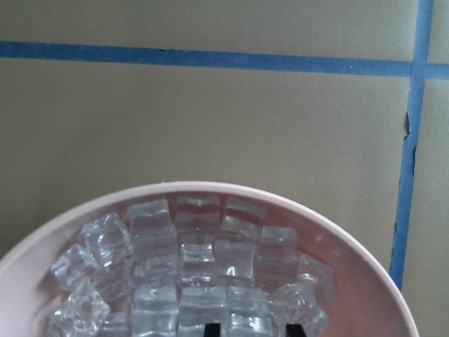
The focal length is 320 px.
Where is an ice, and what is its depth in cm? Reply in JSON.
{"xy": [77, 263], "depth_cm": 16.7}
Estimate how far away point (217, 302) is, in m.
0.17
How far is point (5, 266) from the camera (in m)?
0.12
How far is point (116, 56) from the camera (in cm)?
20.6
